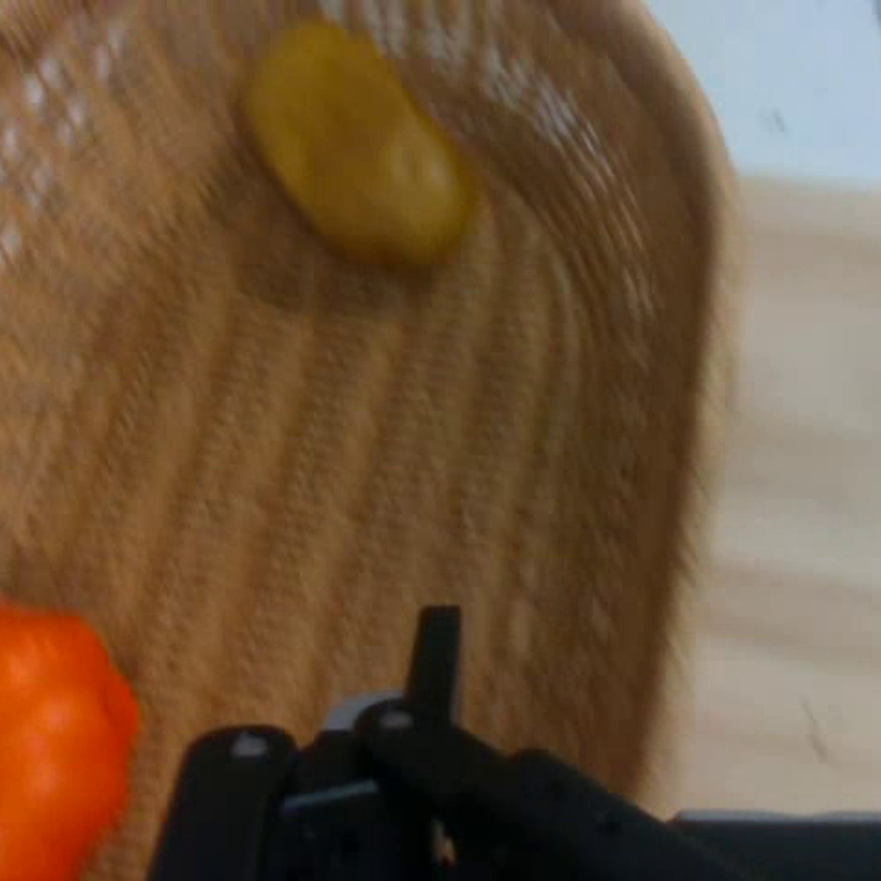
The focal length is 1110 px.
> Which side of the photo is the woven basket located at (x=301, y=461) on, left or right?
Left.
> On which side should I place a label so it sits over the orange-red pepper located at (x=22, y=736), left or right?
Left.
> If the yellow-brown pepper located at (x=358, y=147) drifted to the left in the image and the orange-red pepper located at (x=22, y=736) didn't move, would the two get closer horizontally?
Yes.
